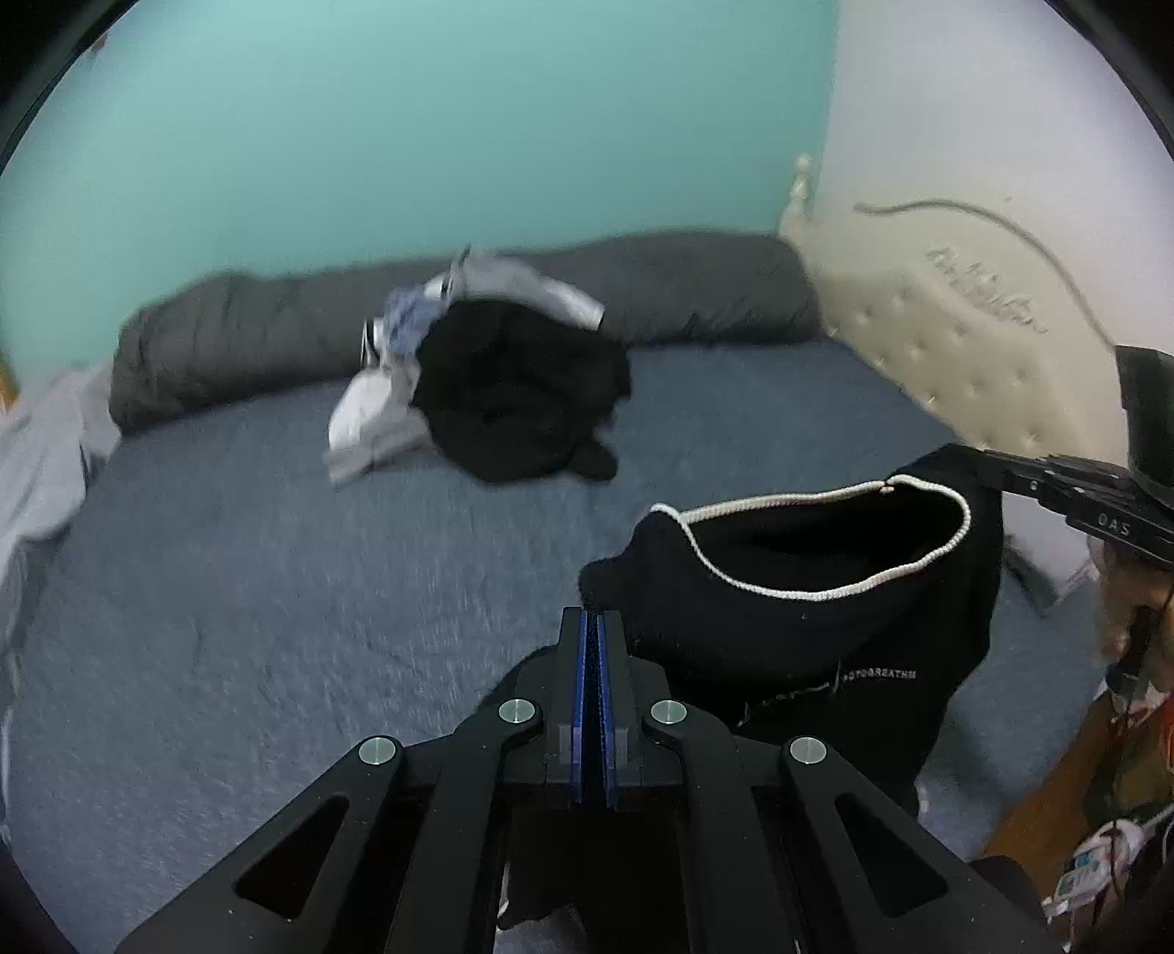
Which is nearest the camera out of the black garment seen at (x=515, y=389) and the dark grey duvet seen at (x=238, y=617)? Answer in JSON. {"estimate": "dark grey duvet"}
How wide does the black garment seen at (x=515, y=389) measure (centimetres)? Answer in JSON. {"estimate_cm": 33.0}
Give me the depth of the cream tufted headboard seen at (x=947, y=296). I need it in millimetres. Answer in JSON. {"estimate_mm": 765}
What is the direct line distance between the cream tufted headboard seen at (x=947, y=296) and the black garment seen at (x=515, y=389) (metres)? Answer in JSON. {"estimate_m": 1.054}
